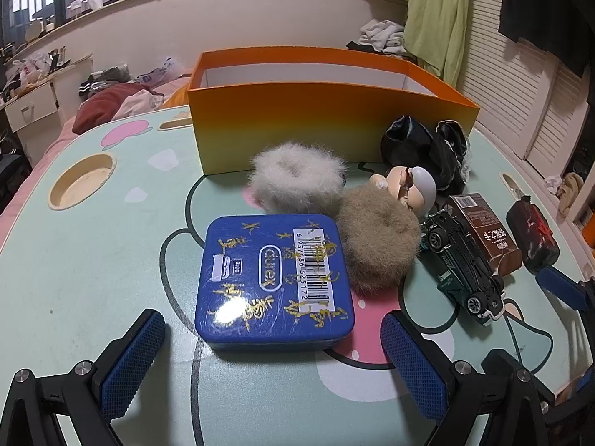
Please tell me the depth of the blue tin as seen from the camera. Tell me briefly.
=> The camera is 128 millimeters from the blue tin.
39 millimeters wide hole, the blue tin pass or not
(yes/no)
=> No
